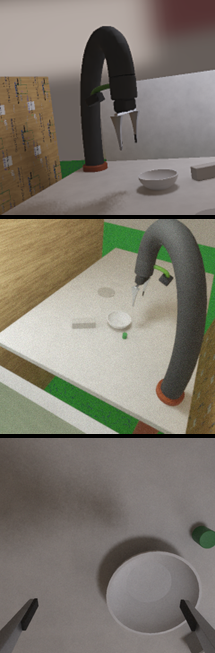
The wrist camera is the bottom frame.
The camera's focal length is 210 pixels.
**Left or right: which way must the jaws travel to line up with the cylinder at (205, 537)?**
right

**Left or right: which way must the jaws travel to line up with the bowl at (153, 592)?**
right

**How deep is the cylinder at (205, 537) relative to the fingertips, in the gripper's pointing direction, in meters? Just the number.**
0.102

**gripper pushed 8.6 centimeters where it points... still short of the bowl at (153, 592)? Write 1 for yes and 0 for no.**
1

